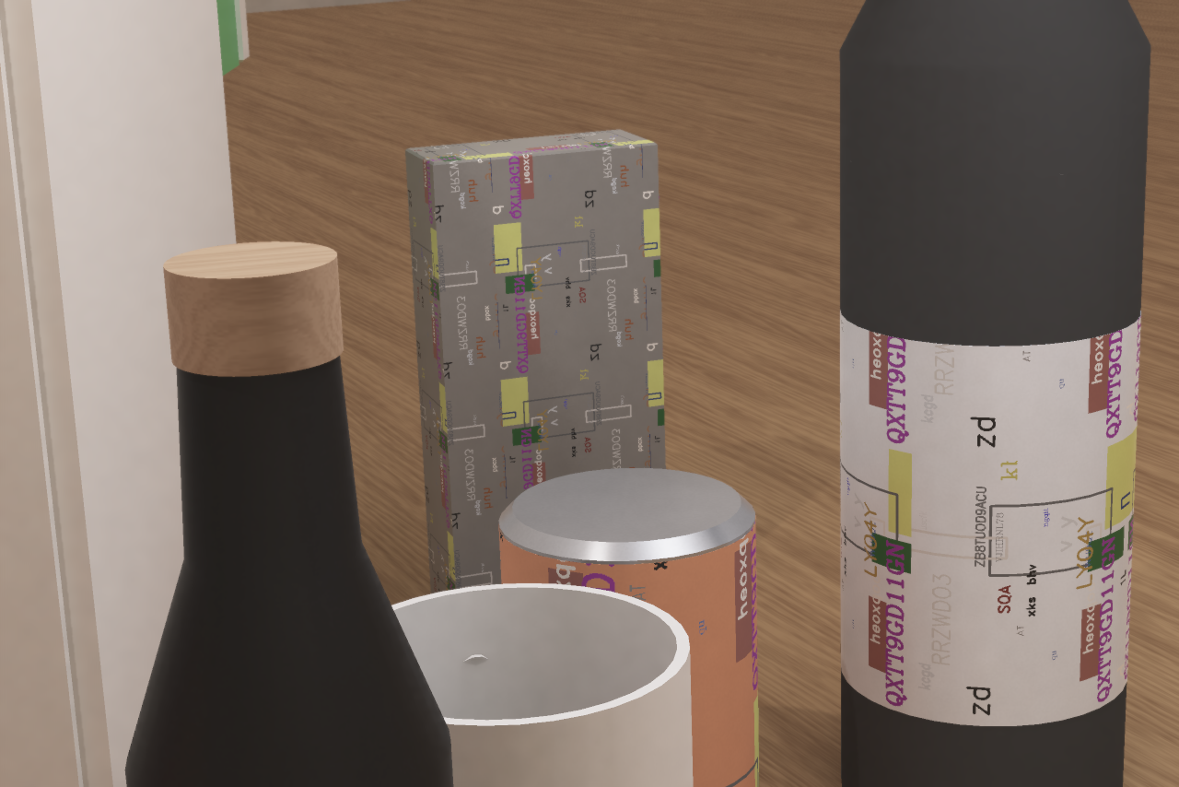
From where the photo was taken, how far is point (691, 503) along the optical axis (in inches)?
23.96

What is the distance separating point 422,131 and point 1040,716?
148.2 centimetres

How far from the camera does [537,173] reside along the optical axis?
2.485ft

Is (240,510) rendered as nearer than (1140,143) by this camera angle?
Yes

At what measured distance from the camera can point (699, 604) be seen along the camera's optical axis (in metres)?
0.58

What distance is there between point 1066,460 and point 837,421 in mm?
460

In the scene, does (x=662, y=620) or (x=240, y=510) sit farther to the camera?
(x=662, y=620)

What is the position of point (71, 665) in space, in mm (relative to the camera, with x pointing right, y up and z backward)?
(-129, -68, -530)

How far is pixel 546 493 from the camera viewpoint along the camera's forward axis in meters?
0.62

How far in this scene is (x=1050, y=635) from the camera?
0.61 m

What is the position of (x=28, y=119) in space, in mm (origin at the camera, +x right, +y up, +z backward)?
(-130, 64, -492)

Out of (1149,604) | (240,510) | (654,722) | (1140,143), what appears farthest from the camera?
(1149,604)

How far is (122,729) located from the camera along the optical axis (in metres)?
0.55

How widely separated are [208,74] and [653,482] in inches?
7.67

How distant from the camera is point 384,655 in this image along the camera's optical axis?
1.244 ft

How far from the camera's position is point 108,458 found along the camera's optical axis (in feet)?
1.78

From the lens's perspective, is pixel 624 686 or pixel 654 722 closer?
pixel 654 722

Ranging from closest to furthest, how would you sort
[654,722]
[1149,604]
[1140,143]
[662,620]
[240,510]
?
[240,510], [654,722], [662,620], [1140,143], [1149,604]

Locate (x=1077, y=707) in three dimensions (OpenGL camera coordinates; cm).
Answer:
(14.4, -9.2, -62.6)

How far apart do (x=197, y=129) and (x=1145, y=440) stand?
1.764 feet

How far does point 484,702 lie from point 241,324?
217 millimetres

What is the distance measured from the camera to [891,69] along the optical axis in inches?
23.01

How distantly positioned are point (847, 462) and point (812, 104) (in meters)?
1.52
